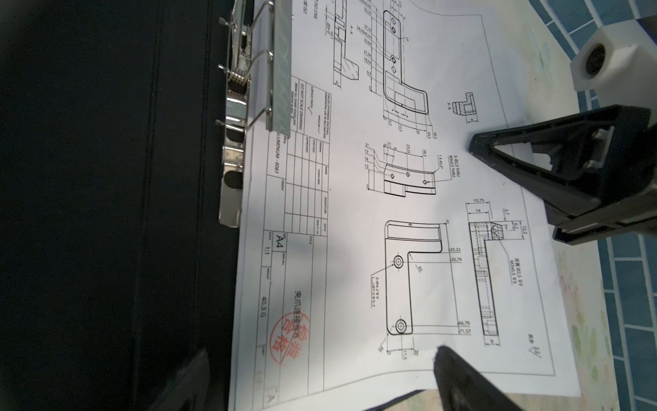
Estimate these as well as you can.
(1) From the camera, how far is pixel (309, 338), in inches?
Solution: 4.7 inches
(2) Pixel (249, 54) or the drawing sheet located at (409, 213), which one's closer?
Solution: Pixel (249, 54)
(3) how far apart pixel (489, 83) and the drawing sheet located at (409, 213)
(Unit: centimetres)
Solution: 19.2 centimetres
